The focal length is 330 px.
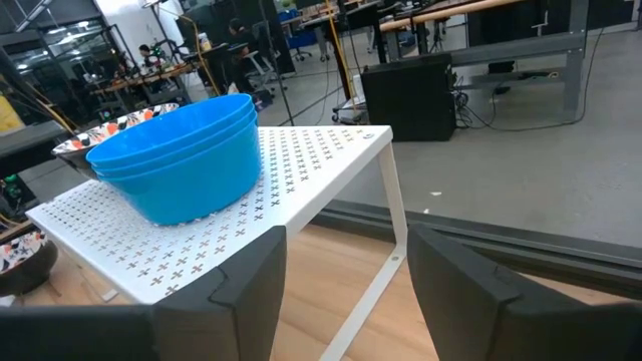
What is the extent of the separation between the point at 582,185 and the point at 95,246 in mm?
2089

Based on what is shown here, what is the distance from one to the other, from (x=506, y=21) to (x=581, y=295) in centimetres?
265.9

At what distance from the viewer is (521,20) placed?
2.223 m

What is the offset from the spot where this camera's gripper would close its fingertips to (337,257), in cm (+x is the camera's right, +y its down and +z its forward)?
(1.1, 6.3, 25.0)

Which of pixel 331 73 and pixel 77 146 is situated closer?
pixel 77 146

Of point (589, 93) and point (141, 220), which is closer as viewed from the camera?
point (141, 220)

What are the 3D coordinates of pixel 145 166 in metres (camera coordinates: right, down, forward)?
(-0.101, -0.009, 0.189)

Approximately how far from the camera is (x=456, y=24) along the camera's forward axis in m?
3.425

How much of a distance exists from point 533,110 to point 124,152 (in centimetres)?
294.8

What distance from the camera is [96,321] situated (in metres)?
0.034

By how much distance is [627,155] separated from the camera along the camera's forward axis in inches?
69.09

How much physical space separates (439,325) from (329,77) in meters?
5.264

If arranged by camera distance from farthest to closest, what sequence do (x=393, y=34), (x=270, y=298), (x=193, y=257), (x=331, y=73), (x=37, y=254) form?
1. (x=331, y=73)
2. (x=393, y=34)
3. (x=37, y=254)
4. (x=193, y=257)
5. (x=270, y=298)

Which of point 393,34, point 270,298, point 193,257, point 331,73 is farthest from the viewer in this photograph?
point 331,73

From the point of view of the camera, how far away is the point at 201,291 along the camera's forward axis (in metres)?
0.062

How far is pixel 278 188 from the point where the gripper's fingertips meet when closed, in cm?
13.3

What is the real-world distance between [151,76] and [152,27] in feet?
2.351

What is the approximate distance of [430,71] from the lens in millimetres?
2257

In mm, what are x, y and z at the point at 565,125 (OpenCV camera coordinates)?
(1679, -388, 2181)

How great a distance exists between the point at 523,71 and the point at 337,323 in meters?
2.802

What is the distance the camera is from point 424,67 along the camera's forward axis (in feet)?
7.407

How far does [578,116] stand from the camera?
2.239 meters

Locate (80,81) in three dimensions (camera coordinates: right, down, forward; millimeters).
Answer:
(-3712, -1585, 5029)

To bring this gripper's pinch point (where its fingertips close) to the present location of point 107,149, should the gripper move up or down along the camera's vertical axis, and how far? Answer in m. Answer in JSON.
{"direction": "up", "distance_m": 0.042}

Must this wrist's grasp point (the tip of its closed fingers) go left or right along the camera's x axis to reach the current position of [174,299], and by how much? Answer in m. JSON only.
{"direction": "left", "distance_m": 0.037}

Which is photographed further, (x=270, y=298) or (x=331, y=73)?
(x=331, y=73)

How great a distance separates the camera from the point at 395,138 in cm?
267.4
